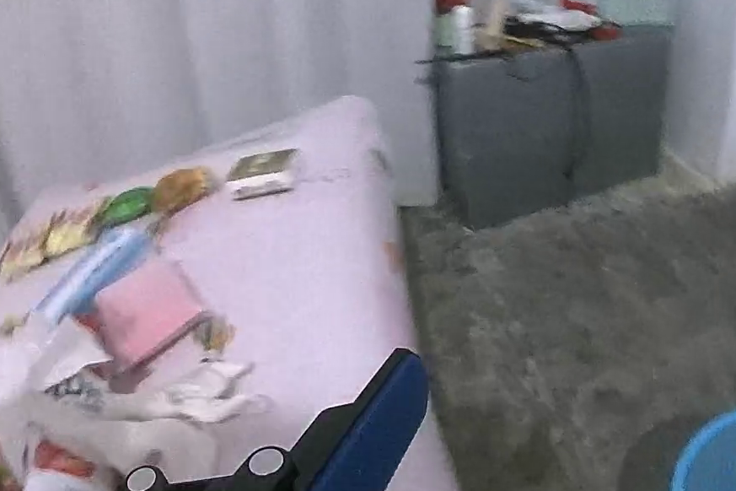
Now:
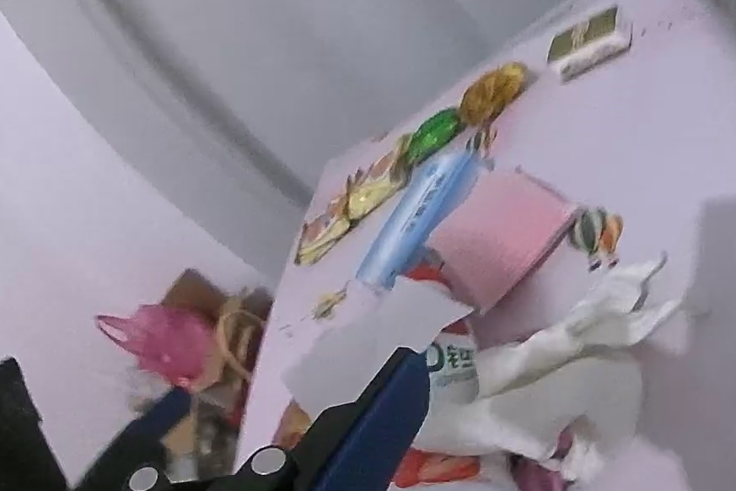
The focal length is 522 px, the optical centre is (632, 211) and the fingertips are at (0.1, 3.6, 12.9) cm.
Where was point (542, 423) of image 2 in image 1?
[138, 454]
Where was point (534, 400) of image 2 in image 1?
[130, 434]
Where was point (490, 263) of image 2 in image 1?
[133, 330]
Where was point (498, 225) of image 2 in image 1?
[147, 303]
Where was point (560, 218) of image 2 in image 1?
[191, 314]
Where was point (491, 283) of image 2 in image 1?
[129, 346]
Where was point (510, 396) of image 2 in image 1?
[116, 427]
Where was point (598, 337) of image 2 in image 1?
[188, 408]
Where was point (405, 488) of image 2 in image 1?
[40, 469]
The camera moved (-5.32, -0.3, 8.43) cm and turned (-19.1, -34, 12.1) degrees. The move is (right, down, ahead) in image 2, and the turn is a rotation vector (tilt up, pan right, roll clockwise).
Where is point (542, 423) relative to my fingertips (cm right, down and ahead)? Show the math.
Match in image 1: (138, 454)
Lens distortion: too large to triangulate
Depth by eye ≈ 18.1 cm
Right of the camera ≈ -3.4 cm
Down from the camera ≈ 7.9 cm
From the fingertips = (right, down, depth) - fingertips = (-3.4, 7.9, 18.1) - (0.1, 3.6, 12.9) = (-3.5, 4.3, 5.2) cm
If I closed now, would that point be between the fingertips? no
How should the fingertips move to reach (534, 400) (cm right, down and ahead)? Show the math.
Match in image 1: (130, 434)
Lens distortion: too large to triangulate
Depth by eye ≈ 18.6 cm
Right of the camera ≈ -3.7 cm
Down from the camera ≈ 7.2 cm
From the fingertips = (right, down, depth) - fingertips = (-3.7, 7.2, 18.6) - (0.1, 3.6, 12.9) = (-3.8, 3.6, 5.7) cm
If I closed now, would that point be between the fingertips? no
